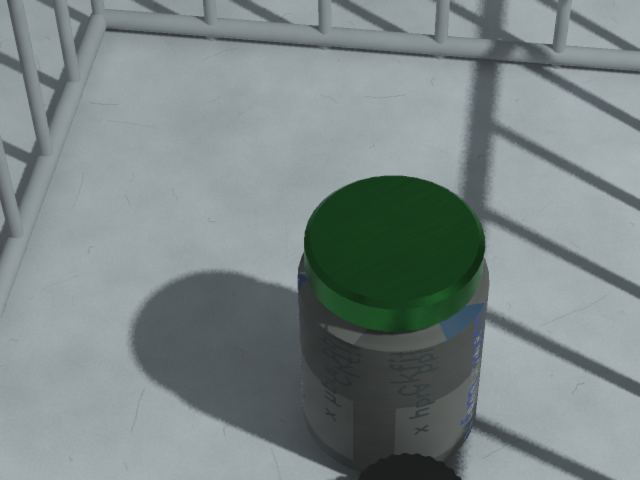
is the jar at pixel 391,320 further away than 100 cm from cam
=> nope
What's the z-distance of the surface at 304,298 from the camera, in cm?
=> 49.9
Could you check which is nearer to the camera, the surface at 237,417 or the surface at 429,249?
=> surface at 429,249
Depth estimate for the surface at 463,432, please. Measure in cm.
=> 54.0
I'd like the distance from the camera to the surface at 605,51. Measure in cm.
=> 68.2
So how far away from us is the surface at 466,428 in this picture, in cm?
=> 54.1
